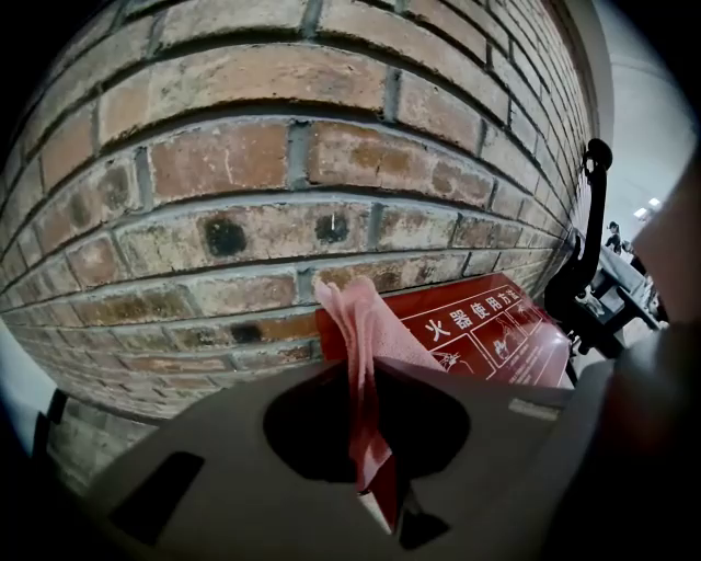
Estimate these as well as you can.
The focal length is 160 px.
* **farther of the surface at <472, 355> and the surface at <405, 242>:** the surface at <405, 242>
* **depth to the surface at <484, 152>:** 13.7 cm
* **the surface at <218, 271> range from camera:** 12.1 cm
* **camera range to the surface at <242, 225>:** 11.0 cm
